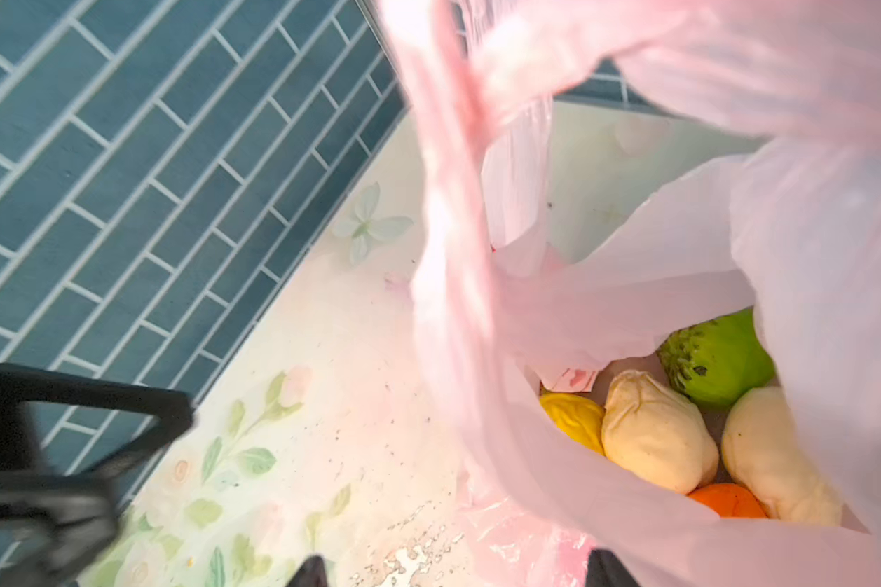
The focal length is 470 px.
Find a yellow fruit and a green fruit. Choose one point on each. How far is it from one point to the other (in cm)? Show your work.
Yellow fruit: at (572, 410), depth ≈ 32.9 cm
Green fruit: at (713, 354), depth ≈ 30.7 cm
Offset across the image ≈ 9.4 cm
Depth offset = 32.9 − 30.7 = 2.2 cm
Distance = √(offset across the image² + depth offset²) = √(9.4² + 2.2²) = 9.7 cm
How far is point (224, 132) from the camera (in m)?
0.533
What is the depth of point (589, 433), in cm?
31.9
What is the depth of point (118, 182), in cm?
47.5
